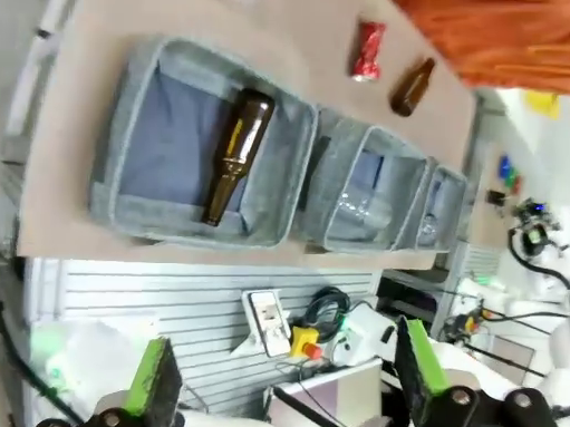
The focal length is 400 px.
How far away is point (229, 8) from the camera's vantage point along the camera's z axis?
1.690 feet

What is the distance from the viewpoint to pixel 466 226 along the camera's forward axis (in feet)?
6.748

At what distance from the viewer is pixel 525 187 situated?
3.179m

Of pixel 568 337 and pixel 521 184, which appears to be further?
pixel 521 184

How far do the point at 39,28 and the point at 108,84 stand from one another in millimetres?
900

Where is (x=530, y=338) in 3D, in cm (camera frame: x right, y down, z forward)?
(209.2, 102.4, 287.7)

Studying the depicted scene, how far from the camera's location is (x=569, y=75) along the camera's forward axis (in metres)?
0.793

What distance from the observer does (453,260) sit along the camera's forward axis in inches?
83.22

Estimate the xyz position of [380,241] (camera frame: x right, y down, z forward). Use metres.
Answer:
(0.211, 0.060, 0.870)

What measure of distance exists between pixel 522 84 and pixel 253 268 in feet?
2.869

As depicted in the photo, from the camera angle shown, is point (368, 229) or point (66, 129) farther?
point (368, 229)

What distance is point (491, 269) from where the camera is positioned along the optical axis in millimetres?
2670

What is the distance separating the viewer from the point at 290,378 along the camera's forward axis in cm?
108.1

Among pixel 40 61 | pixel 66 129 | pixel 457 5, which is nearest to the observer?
pixel 66 129

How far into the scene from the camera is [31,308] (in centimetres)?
53.4

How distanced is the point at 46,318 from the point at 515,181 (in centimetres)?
282.8

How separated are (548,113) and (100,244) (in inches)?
102.27

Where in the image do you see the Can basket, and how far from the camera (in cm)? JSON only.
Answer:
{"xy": [444, 188], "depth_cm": 113.8}
